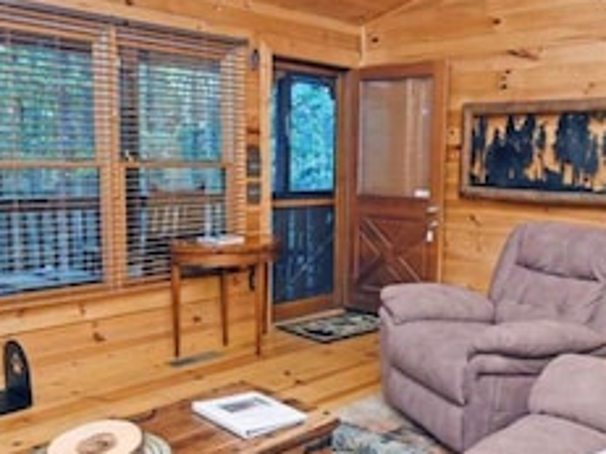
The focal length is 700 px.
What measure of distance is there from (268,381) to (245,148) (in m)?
1.60

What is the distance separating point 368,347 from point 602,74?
226 centimetres

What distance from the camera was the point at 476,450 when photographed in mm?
1976

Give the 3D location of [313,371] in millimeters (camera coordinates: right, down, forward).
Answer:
(76, 867, 4171)

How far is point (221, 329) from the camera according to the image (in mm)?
4707

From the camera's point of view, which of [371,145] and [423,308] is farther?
[371,145]

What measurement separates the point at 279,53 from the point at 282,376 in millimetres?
2253

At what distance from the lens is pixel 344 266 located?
5692 mm

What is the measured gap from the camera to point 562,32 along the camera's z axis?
170 inches

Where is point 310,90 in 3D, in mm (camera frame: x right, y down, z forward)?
(80, -1063, 5498)

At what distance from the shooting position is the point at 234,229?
476 cm

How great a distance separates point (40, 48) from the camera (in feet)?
12.4

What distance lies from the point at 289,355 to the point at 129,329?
101cm

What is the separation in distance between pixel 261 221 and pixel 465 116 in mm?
1599

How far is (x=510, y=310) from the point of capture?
11.7 feet

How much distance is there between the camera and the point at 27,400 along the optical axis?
141 inches

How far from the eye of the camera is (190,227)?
4553 millimetres

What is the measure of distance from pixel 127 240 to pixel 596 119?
292 centimetres

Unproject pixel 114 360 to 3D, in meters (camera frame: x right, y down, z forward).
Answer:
(-1.10, 0.80, 4.20)
